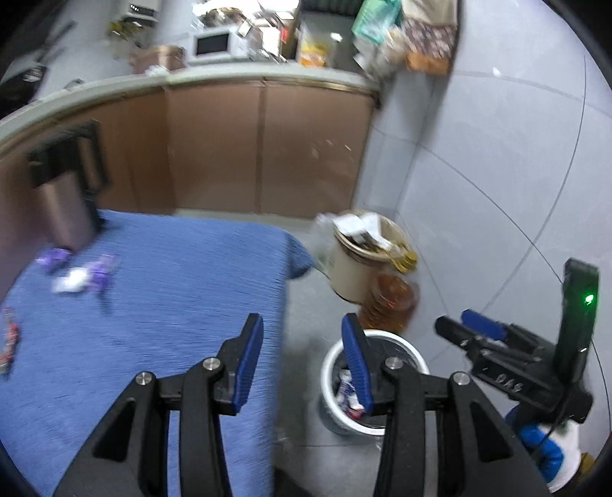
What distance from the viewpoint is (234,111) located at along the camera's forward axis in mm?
805

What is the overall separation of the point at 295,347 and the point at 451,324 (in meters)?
0.634

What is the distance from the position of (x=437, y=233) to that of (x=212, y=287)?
0.614 meters

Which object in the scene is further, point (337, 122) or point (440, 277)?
point (337, 122)

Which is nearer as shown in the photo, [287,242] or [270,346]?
[270,346]

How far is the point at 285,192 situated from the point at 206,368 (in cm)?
104.5

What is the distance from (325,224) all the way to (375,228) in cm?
18.9

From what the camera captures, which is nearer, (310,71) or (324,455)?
(324,455)

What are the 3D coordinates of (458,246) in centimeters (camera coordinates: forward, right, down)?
(50.7, 39.8, -2.9)

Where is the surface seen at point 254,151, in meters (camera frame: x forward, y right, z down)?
(0.926, -0.204, -0.454)

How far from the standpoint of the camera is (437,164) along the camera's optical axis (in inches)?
23.69

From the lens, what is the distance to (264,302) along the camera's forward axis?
29.8 centimetres

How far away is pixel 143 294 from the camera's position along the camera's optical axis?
27.9 centimetres

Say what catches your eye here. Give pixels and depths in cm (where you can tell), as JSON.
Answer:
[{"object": "small white paper wad", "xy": [71, 284]}, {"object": "blue cloth", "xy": [172, 291], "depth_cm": 29.4}, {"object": "tan bucket", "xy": [363, 260], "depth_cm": 73.4}, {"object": "metal jug", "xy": [67, 199]}]

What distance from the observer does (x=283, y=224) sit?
1.173 meters

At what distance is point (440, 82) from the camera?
502mm

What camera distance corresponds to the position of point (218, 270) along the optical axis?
334 millimetres

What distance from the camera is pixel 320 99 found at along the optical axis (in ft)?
2.541
